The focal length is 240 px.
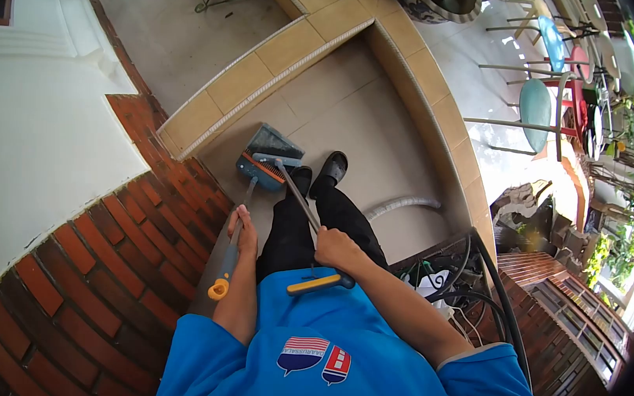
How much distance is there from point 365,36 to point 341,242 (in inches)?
38.66

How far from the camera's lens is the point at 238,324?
0.381 meters

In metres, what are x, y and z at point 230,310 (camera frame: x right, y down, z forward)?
(-0.158, 0.214, 0.396)

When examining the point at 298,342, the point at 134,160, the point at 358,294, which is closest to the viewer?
the point at 298,342

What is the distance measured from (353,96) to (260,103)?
17.26 inches

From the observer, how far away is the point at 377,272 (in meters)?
0.392

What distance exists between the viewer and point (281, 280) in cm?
49.8

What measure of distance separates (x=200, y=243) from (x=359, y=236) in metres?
0.519

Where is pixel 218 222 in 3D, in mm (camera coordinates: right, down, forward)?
(-407, 104, 942)

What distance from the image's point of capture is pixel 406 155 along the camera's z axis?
1204mm

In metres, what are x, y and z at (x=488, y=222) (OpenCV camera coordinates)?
(1.054, 0.163, 1.201)

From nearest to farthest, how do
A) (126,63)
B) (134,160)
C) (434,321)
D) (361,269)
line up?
(434,321)
(361,269)
(134,160)
(126,63)

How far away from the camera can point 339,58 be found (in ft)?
3.240

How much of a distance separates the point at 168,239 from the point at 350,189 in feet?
2.808

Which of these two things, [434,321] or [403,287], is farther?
[403,287]

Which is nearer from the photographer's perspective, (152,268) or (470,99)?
(152,268)

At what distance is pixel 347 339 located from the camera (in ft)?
0.953

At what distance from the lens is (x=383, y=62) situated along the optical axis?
98.2 cm

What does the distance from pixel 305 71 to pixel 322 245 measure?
0.877 meters

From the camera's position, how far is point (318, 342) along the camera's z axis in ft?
0.875

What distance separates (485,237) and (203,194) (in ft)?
5.209

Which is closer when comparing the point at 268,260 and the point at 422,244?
the point at 268,260

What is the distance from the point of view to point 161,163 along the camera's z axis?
78.7 centimetres
